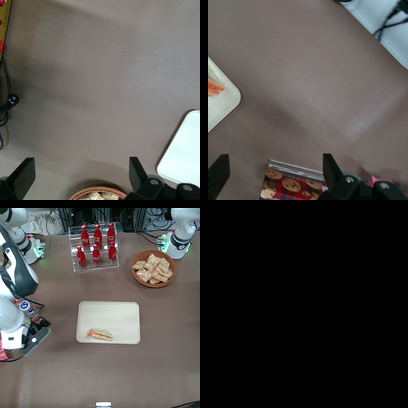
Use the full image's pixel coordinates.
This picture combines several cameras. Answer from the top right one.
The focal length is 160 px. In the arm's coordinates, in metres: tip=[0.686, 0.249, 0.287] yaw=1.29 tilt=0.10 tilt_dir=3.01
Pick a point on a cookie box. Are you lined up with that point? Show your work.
Cookie box: pixel (290, 185)
Where the gripper would land: (286, 115)
Gap right in the image ≈ 0.008 m
Gap up in the image ≈ -0.160 m
Image right, in the arm's axes = (cos(yaw), sin(yaw)) = (cos(1.29), sin(1.29)) = (0.277, 0.961)
Image up, in the arm's axes = (-sin(yaw), cos(yaw)) = (-0.961, 0.277)
Move = gap right × image right + gap up × image up = 0.008 × (0.277, 0.961) + (-0.160) × (-0.961, 0.277) = (0.156, -0.037) m
Goal = tip + move = (0.686, 0.249) + (0.156, -0.037) = (0.842, 0.212) m
Length of the move = √(0.156² + (-0.037)²) = 0.160 m
Lined up (within 0.02 m)? 0.160 ≥ 0.02, so no
